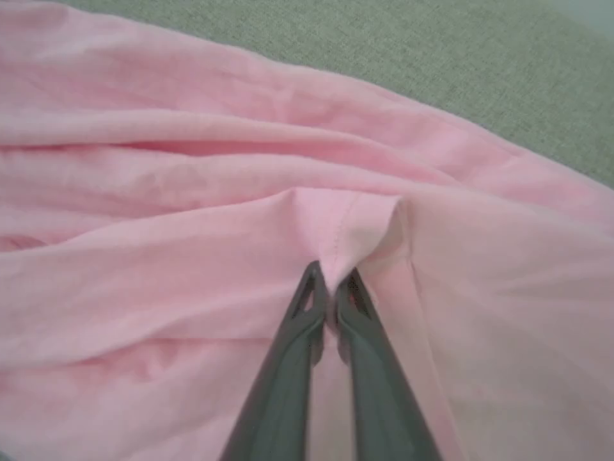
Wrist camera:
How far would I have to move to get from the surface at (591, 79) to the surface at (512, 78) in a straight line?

approx. 3.1 cm

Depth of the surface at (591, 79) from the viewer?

approx. 11.5 cm

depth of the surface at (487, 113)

approx. 11.7 cm

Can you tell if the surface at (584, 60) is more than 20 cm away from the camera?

no

